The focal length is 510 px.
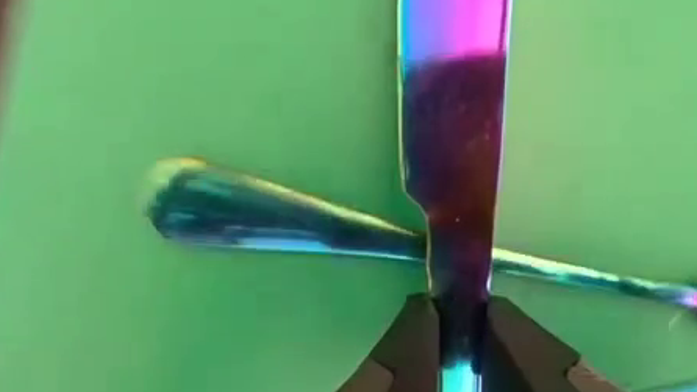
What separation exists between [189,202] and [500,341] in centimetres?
7.6

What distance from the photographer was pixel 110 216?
0.126m

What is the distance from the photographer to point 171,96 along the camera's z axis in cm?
12.6

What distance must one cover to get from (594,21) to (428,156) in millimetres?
60

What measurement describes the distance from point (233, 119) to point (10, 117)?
5.1 cm

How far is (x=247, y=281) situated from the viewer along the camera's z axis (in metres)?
0.121

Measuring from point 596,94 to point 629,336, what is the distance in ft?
0.200

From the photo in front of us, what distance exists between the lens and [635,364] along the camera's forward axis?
11.7 centimetres

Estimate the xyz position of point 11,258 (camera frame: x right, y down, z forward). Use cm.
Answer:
(-7.8, 1.5, 12.8)

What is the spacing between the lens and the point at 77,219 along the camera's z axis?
0.127 meters

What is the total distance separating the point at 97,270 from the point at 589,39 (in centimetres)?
13.1

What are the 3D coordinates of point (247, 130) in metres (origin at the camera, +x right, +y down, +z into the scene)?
(-0.023, -0.015, 0.123)

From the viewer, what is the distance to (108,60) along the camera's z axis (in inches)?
4.99

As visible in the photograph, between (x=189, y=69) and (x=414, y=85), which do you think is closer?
(x=414, y=85)

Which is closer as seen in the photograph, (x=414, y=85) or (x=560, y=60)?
(x=414, y=85)

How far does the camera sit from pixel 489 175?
0.099 metres

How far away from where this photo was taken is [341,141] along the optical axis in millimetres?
121

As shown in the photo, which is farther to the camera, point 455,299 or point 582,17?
point 582,17

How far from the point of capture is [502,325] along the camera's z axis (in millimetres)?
84

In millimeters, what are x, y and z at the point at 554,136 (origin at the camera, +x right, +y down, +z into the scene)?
(51, -15, 120)

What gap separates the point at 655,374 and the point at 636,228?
37 millimetres
